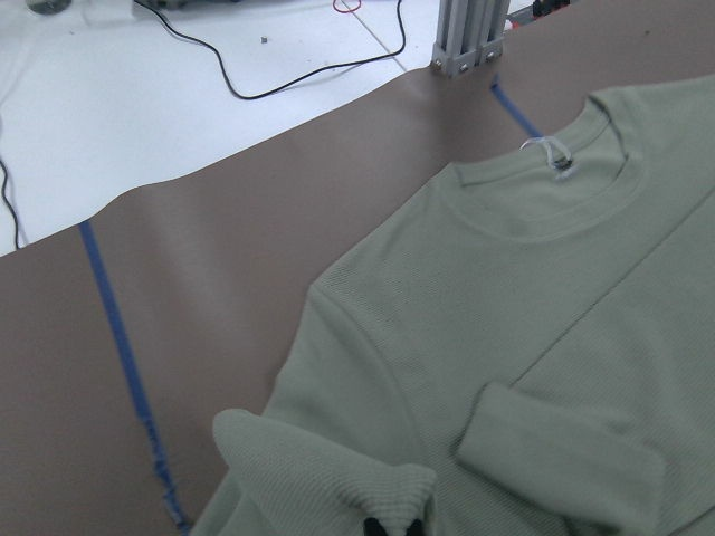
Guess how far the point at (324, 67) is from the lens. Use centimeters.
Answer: Close to 70.0 centimeters.
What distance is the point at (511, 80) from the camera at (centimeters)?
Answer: I'd say 52.1 centimeters.
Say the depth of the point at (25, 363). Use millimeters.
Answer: It's about 401 millimeters away.
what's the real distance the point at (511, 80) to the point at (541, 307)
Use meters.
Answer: Roughly 0.250 meters.
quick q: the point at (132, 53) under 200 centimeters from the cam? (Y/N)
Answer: Y
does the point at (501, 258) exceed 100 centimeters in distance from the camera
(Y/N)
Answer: N
